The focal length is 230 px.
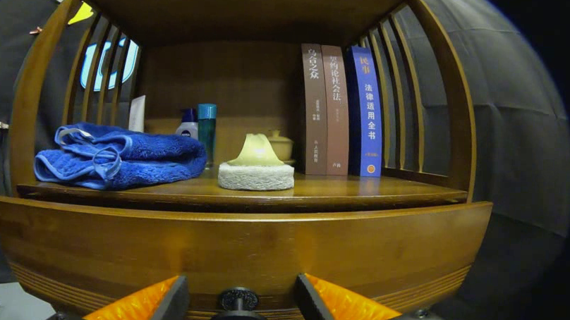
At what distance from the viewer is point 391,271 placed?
15.4 cm

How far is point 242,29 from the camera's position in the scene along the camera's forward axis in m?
0.450

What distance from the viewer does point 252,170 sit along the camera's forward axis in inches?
8.23

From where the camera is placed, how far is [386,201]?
0.186 m

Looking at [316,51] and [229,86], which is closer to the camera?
[316,51]

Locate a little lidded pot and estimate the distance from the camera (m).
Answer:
(281,144), 0.430 m

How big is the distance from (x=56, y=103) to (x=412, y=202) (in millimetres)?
1127

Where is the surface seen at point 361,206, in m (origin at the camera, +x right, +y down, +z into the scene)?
(0.064, 0.041, 0.181)

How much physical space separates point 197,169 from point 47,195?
0.197m

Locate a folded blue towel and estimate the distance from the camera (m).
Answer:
[118,156], 0.147 m

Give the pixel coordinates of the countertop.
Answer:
(352,189)

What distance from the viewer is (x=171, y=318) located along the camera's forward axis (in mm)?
79

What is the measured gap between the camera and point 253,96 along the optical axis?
1.675 ft

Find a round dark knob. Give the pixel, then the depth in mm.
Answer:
(239, 318), 94 mm

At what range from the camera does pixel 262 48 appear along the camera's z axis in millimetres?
515

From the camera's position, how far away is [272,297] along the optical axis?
0.439ft

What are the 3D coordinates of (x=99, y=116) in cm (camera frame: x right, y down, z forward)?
(-32.4, -10.3, 31.0)

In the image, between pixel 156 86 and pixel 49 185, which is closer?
pixel 49 185

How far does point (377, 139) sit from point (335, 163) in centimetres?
8.9

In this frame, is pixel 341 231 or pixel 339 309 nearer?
pixel 339 309

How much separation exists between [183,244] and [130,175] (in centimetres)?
9.7
